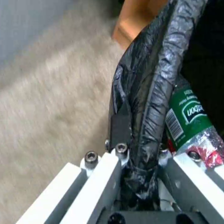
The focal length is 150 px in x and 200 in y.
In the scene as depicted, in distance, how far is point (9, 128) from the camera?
37.9cm

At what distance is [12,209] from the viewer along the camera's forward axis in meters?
0.320

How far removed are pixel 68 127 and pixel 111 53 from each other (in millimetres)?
331

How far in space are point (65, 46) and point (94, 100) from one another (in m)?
0.192

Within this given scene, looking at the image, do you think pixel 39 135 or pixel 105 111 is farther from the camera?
pixel 105 111

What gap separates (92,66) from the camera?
0.582 metres

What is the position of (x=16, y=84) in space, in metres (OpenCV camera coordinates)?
(-0.260, -0.056, 0.421)

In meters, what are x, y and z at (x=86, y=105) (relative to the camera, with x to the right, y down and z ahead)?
(-0.083, -0.015, 0.497)

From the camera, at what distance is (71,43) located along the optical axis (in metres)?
0.581

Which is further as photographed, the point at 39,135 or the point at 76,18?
the point at 76,18

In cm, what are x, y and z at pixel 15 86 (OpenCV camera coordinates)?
(-26.1, -5.1, 41.9)

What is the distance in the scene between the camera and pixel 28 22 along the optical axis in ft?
1.370

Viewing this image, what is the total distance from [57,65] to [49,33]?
0.110 m

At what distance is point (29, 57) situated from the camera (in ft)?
1.556

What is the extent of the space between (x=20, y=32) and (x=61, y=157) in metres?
0.271

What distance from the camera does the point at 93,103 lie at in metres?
0.515

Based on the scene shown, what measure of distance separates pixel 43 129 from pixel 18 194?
12.8cm

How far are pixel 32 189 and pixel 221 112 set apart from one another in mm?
388

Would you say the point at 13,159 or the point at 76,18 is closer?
the point at 13,159

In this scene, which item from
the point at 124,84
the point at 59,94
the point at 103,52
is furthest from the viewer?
the point at 103,52

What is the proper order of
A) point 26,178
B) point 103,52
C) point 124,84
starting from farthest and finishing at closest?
point 103,52
point 26,178
point 124,84

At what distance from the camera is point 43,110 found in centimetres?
43.2

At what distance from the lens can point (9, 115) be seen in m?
0.389
